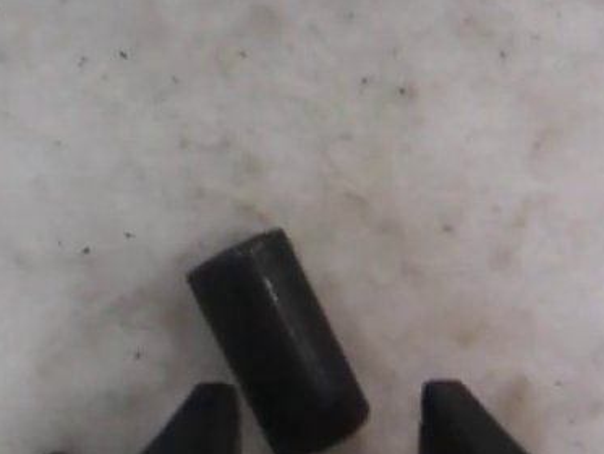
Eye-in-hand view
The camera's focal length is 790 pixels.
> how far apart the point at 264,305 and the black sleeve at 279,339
0.6 centimetres.
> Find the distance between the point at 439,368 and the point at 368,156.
4.0 centimetres.
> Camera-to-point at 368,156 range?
13.8 centimetres.
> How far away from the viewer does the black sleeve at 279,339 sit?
12.4 centimetres.
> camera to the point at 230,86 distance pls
13.6 centimetres.
